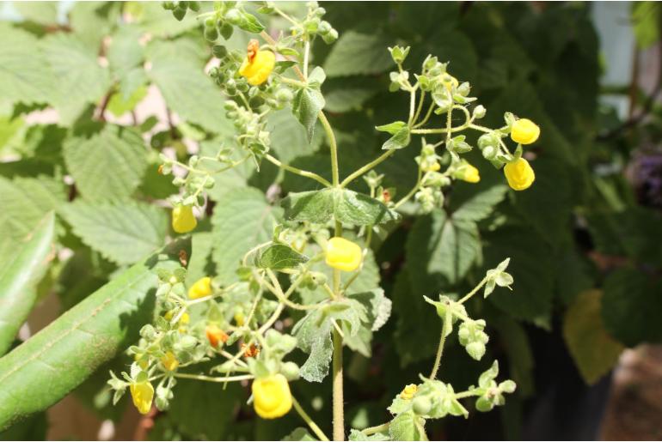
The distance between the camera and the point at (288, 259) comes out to 30.2 cm.
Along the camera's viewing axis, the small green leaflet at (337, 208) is 32.4 cm out.
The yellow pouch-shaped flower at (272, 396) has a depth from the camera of 26.4 cm.
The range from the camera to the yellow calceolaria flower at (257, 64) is 29.2 cm.
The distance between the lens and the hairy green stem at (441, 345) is 30.4 cm.
